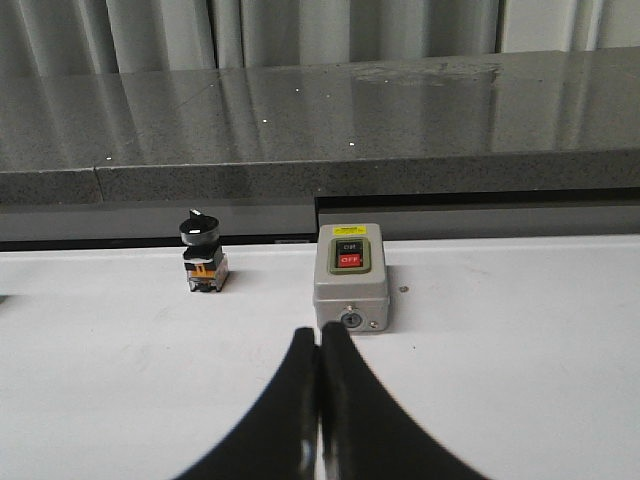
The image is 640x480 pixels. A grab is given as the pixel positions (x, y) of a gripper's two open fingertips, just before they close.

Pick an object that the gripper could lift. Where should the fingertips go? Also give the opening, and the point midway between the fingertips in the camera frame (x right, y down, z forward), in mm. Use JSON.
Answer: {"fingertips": [[168, 249], [235, 239]], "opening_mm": 60, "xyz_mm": [-105, 15, 451]}

